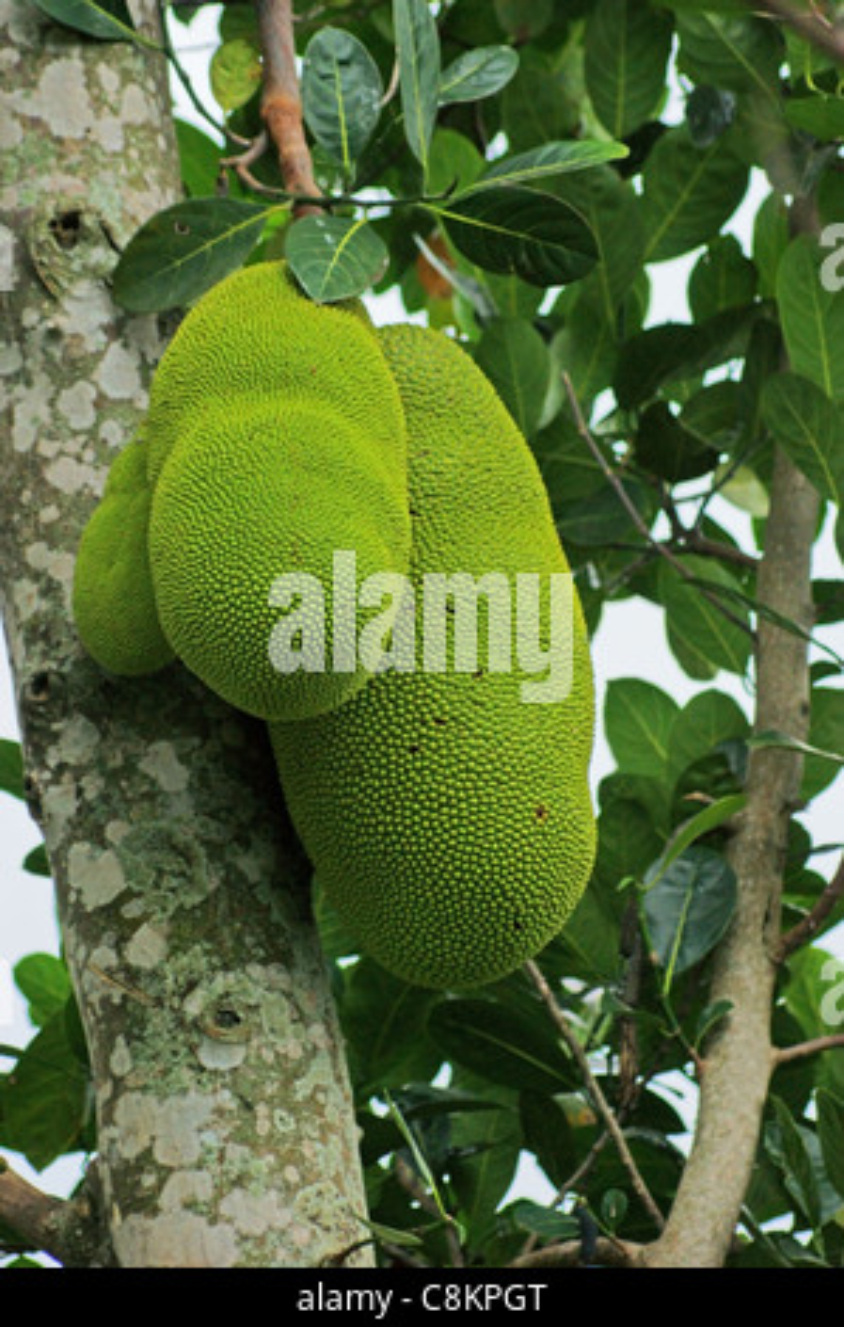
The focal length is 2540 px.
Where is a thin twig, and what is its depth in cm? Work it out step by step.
Location: (636, 512)
Opposite edges: (563, 374), (752, 639)
Size in the image = √((752 - 563)² + (639 - 374)²) = 325 px
True size ≈ 26.7 cm
Depth = focal length · true size / size in the image = 2540 · 26.7 / 325 = 208.7 cm
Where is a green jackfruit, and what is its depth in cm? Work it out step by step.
Location: (453, 746)
Opposite edges: (441, 983), (469, 362)
Size in the image = √((469 - 441)² + (983 - 362)²) = 622 px
True size ≈ 39.0 cm
Depth = focal length · true size / size in the image = 2540 · 39.0 / 622 = 159.3 cm
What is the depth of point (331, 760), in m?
1.590
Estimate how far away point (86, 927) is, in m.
1.619
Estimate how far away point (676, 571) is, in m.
2.270
